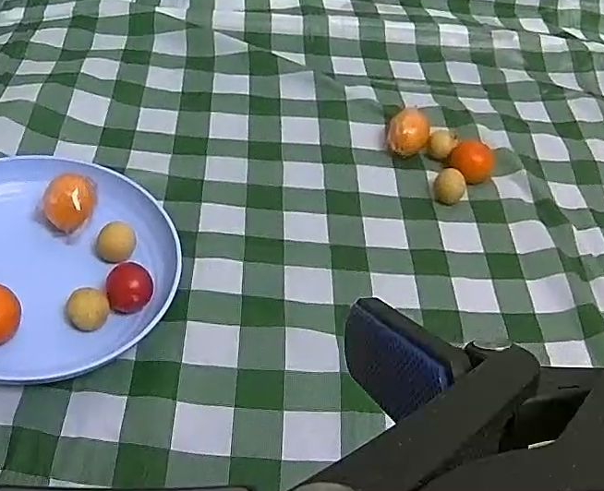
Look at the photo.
ok so the spot at pixel [56, 462] and the spot at pixel [249, 320], which one is further away from the camera in this shot the spot at pixel [249, 320]
Who is nearer to the camera, the spot at pixel [453, 334] or the spot at pixel [235, 112]? the spot at pixel [453, 334]
How far off is the spot at pixel [531, 325] from whoever took this picture? 47 cm
Is the spot at pixel [50, 30] nearer to the point the photo was taken from than the spot at pixel [78, 394]? no
Determine the distance from the spot at pixel [50, 30] to the spot at pixel [531, 325]. 52 cm
Now find how far the spot at pixel [56, 462] is from the spot at pixel [235, 112]. 35 cm
Find the real distance, not the image one, between the spot at pixel [453, 334] and the spot at pixel [249, 320]. 14 cm
